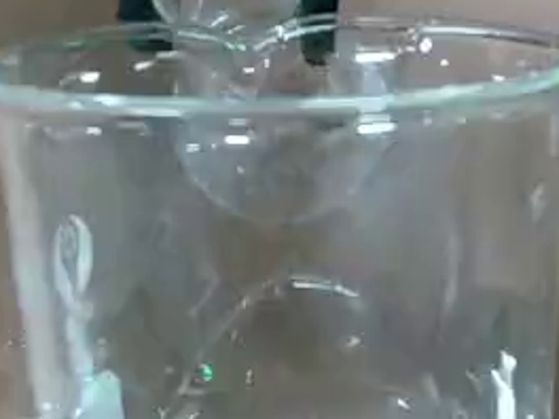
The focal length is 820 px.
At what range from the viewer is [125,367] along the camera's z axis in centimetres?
19.7

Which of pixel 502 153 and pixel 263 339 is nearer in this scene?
pixel 263 339

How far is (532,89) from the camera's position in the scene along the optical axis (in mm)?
287

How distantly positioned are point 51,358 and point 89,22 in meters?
0.192

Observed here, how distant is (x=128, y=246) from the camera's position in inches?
7.97

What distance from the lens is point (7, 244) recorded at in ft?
1.112

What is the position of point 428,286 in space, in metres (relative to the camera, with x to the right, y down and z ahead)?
(0.047, 0.024, 0.253)

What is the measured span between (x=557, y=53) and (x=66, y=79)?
186mm

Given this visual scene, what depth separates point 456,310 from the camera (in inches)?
10.25

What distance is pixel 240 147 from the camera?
210 millimetres

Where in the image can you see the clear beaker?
(286, 310)

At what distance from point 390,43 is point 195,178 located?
0.398 ft

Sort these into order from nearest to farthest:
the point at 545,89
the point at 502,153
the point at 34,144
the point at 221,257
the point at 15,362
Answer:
the point at 34,144
the point at 221,257
the point at 502,153
the point at 545,89
the point at 15,362

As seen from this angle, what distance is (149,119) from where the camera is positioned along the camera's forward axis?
19.8 cm

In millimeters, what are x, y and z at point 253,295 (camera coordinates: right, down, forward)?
(-7, 23, 230)

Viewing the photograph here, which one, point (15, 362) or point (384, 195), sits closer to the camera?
point (384, 195)

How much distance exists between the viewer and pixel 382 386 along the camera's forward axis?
0.777 feet

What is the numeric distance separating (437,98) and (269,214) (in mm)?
60
